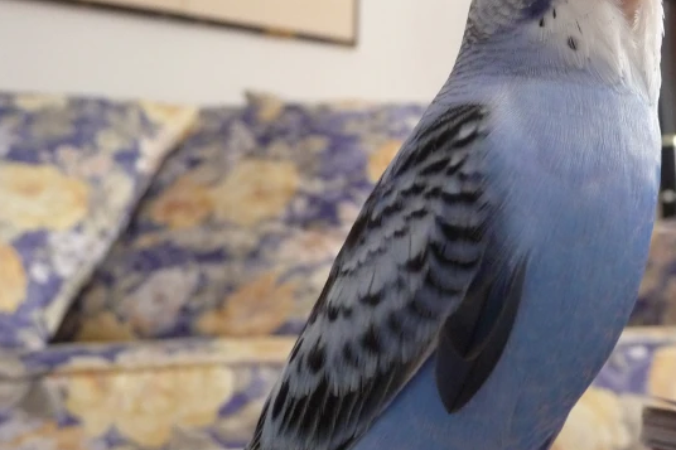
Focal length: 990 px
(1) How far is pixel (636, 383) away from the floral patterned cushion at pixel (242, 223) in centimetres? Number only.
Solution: 43.7
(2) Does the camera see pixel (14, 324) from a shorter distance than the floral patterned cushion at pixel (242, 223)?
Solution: yes
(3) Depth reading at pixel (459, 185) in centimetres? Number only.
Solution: 36.5
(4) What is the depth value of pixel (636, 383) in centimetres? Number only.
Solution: 80.6
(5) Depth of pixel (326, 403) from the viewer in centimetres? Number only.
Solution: 38.8
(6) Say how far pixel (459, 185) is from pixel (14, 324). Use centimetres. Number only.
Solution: 59.1
